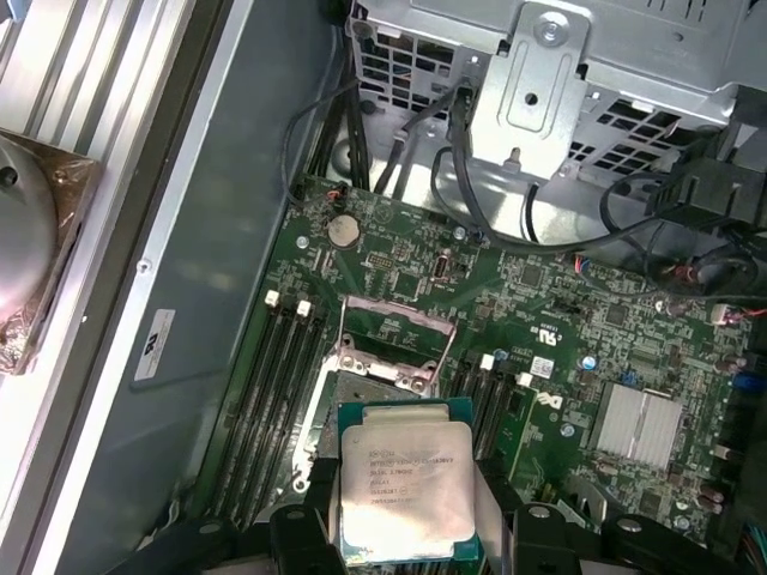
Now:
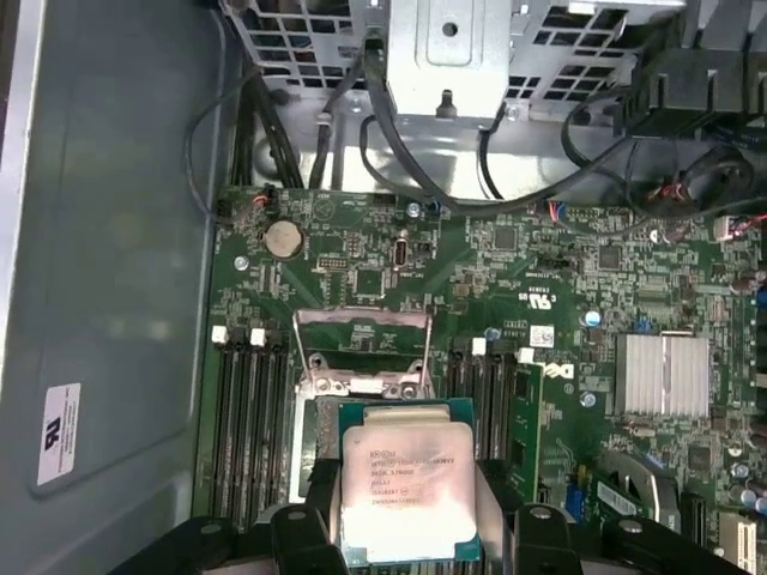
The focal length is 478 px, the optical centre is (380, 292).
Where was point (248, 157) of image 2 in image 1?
[328, 152]
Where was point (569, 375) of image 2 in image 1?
[557, 406]
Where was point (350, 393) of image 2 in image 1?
[368, 374]
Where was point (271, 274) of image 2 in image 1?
[325, 258]
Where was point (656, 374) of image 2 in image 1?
[630, 423]
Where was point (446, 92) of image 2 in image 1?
[515, 150]
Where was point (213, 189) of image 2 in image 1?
[294, 174]
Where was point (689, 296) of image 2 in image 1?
[676, 364]
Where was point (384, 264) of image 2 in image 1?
[423, 272]
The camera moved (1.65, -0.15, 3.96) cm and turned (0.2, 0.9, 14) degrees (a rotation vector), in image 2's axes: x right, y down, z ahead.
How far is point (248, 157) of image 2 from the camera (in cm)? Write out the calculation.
In image 1: (328, 152)
Lens distortion: small
With the camera's turn undone = (328, 152) rotated by (-0.2, -0.9, -14) degrees = (288, 171)
Shift in x = 288 - 248 = 40 px
Pixels from centre = 288 - 380 = -92 px
Depth = (focal length * move right - pixels from centre * move ahead) / shift = (478 * 1.65 - (-92) * 3.96) / 40 = (788.7 - (-364.32)) / 40 = 1153.02 / 40 = 28.8 cm
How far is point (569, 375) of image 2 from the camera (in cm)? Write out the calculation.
In image 1: (557, 406)
Lens distortion: small
With the camera's turn undone = (557, 406) rotated by (-0.2, -0.9, -14) degrees = (571, 362)
Shift in y = 362 - 375 = -13 px
Pixels from centre = 362 - 292 = 70 px
Depth = (focal length * move down - pixels from centre * move ahead) / shift = (478 * (-0.15) - 70 * 3.96) / (-13) = (-71.7 - 277.2) / (-13) = -348.9 / (-13) = 26.8 cm
